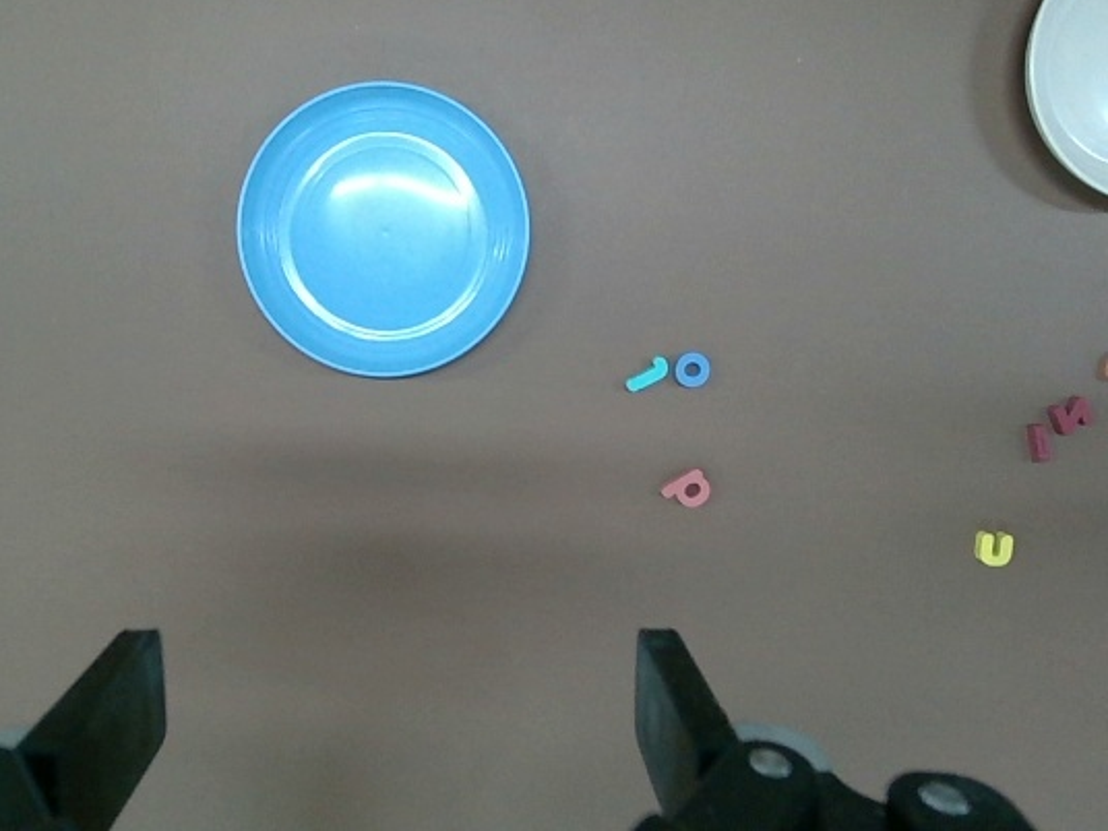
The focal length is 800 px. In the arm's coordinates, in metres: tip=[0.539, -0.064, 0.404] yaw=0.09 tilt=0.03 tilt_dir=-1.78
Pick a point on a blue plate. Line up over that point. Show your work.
Blue plate: at (385, 209)
Where the gripper would land: (444, 366)
Error right in the image: about -0.039 m
Error up in the image: about 0.108 m
Image right, in the arm's axes = (cos(yaw), sin(yaw)) = (cos(0.09), sin(0.09)) = (0.996, 0.090)
Image up, in the arm's axes = (-sin(yaw), cos(yaw)) = (-0.090, 0.996)
Move = error right * image right + error up * image up = -0.039 * (0.996, 0.090) + 0.108 * (-0.090, 0.996) = (-0.049, 0.104) m
New position = tip + move = (0.539, -0.064) + (-0.049, 0.104) = (0.490, 0.040) m
Distance to move = sqrt((-0.049)^2 + 0.104^2) = 0.115 m
Lined up already (within 0.02 m)? 0.115 >= 0.02, so no
